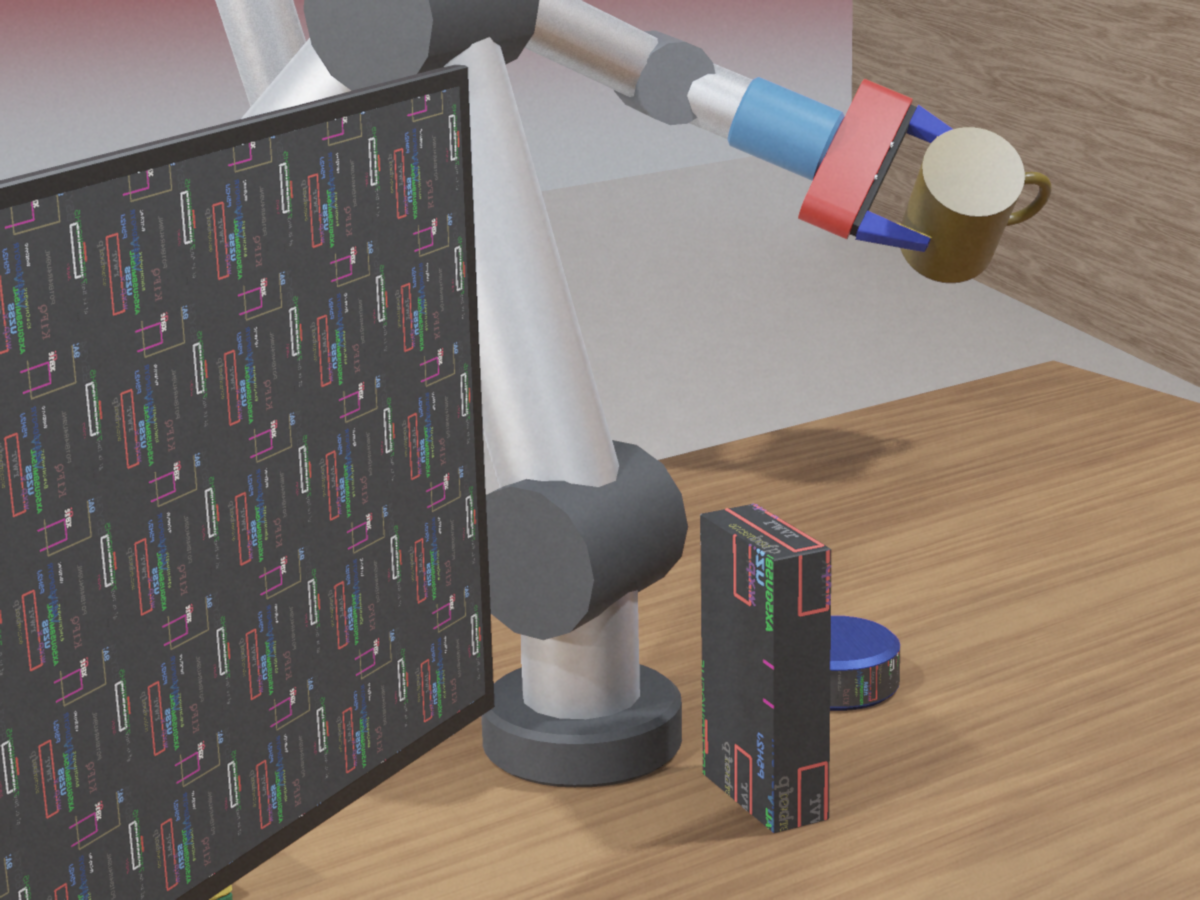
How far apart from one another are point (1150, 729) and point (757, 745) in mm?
282

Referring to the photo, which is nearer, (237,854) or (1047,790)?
(237,854)

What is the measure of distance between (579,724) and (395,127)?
0.47 meters

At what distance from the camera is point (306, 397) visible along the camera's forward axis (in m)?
1.02

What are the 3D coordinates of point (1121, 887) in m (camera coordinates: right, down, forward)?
(0.286, 0.240, 1.252)

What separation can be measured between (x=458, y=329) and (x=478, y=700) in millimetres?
200

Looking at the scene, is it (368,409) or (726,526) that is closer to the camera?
(368,409)

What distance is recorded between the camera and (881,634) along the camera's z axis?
4.937 feet

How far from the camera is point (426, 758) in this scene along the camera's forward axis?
1.42 metres

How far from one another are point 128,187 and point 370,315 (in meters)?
0.18

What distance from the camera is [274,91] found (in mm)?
1374

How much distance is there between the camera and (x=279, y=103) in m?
1.37

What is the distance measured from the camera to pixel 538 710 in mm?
1401

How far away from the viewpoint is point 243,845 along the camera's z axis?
102.9 centimetres

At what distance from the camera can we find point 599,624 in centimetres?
137.5

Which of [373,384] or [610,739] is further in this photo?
[610,739]

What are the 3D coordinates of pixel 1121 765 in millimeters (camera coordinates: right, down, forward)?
(318, 192, 1393)

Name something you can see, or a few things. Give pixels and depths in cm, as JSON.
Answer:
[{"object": "box", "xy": [766, 665], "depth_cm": 129.4}]
